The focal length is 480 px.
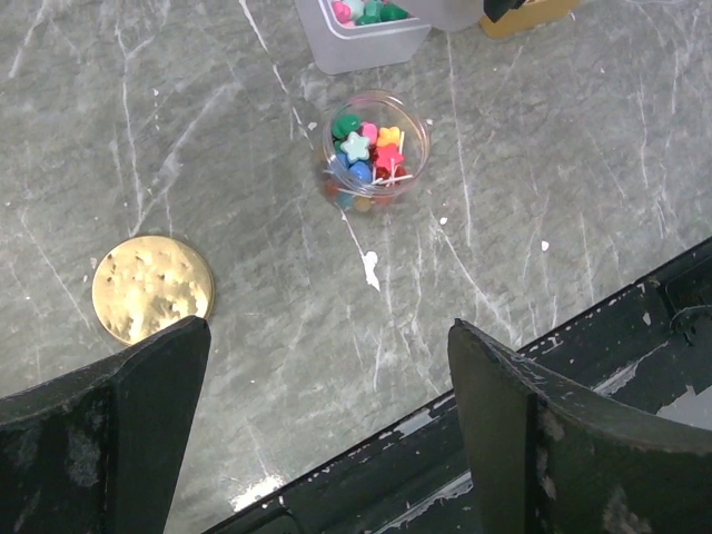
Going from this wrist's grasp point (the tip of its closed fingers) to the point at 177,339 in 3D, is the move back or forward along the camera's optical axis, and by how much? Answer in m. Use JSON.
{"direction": "back", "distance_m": 0.028}

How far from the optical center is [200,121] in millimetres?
387

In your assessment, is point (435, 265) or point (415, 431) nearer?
point (415, 431)

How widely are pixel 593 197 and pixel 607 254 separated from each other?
5.9 cm

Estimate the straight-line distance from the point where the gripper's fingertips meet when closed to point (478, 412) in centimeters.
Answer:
5.4

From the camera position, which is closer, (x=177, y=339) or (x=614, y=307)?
(x=177, y=339)

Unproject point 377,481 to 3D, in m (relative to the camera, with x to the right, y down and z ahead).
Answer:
(0.017, 0.169, 0.376)

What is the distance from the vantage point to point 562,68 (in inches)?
19.87

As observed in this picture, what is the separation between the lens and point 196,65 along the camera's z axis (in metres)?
0.393

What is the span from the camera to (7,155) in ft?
1.123

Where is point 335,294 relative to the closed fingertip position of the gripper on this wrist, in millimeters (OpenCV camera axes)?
(-8, 4, 245)

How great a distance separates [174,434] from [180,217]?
0.279m

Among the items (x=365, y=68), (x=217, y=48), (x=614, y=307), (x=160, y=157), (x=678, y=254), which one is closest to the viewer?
(x=160, y=157)

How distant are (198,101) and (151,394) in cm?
33.8

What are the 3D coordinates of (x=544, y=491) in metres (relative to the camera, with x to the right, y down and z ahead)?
(0.031, 0.037, 0.078)

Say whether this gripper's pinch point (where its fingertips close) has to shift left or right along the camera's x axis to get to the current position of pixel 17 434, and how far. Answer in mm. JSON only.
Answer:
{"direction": "left", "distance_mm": 36}

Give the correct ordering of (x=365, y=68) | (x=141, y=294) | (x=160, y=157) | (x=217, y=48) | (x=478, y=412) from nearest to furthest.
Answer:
(x=478, y=412) < (x=141, y=294) < (x=160, y=157) < (x=217, y=48) < (x=365, y=68)

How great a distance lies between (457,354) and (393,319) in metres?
0.268

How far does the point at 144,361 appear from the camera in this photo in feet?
0.335

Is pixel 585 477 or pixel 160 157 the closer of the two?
pixel 585 477

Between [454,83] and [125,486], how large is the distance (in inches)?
17.79

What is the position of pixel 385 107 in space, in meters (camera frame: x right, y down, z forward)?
(0.026, -0.144, 0.436)

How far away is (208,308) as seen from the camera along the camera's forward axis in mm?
357

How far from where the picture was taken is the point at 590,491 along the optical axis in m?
0.064

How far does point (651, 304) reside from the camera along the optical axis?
1.584 ft

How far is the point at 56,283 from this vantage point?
1.106ft

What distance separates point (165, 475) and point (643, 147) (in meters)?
0.567
